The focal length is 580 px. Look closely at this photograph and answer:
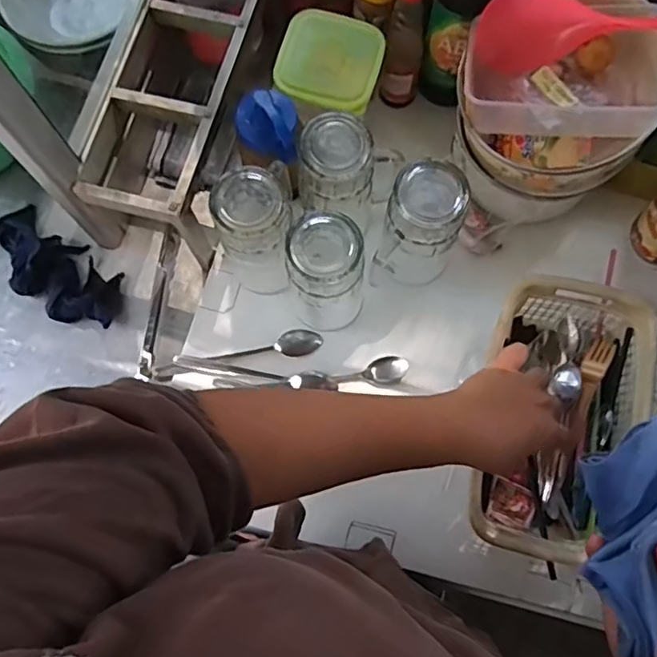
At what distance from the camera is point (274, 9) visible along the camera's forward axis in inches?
25.01

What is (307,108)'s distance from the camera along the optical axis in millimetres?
575

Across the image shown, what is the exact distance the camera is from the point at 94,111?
21.91 inches

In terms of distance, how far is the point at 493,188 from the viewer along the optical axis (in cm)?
55.8

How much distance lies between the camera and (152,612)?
22.5 centimetres

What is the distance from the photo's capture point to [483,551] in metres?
0.537

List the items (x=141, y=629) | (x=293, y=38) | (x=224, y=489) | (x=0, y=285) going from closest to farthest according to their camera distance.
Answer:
(x=141, y=629) → (x=224, y=489) → (x=293, y=38) → (x=0, y=285)

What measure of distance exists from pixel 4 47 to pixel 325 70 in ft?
1.085

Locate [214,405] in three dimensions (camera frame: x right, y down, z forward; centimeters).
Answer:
(-7.3, 5.2, 37.2)

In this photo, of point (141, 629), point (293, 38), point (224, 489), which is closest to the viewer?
point (141, 629)

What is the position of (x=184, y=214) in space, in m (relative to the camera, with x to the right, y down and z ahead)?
(-0.132, -0.102, 0.550)

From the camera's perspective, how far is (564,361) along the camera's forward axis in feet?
1.829

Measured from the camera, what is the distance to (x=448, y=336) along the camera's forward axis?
0.598 meters

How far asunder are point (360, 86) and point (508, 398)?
325 mm

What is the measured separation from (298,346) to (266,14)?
34.9 centimetres

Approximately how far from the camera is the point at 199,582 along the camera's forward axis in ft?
0.816

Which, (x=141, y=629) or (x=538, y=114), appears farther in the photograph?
(x=538, y=114)

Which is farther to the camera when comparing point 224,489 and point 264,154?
point 264,154

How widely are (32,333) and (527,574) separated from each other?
22.02 inches

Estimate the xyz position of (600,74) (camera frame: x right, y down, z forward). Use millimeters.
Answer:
(253, -232, 551)

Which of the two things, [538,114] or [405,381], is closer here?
[538,114]

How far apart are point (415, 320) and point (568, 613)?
0.319 m

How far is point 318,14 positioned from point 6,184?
39.0 centimetres
